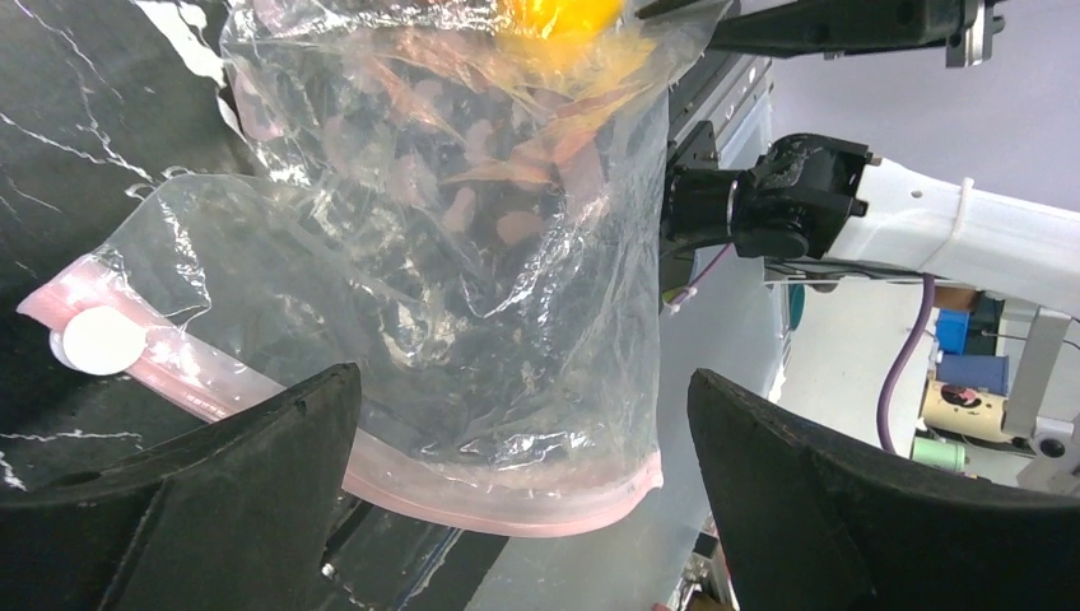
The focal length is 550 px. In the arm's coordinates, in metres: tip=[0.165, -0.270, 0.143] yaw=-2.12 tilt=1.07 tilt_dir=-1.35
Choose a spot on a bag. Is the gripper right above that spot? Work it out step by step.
Bag: at (433, 255)
Spot straight below the gripper: (279, 311)
Offset right in the image ≈ 0.078 m
Offset up in the image ≈ 0.016 m
Image right, in the arm's axes = (cos(yaw), sin(yaw)) = (cos(-2.12), sin(-2.12)) = (-0.522, -0.853)
Image up, in the arm's axes = (-sin(yaw), cos(yaw)) = (0.853, -0.522)
Move = offset right × image right + offset up × image up = 0.078 × (-0.522, -0.853) + 0.016 × (0.853, -0.522) = (-0.027, -0.075) m
New position = tip + move = (0.165, -0.270) + (-0.027, -0.075) = (0.138, -0.345) m
Distance to move = √((-0.027)² + (-0.075)²) = 0.080 m
Lined up (within 0.02 m)? 0.080 ≥ 0.02, so no
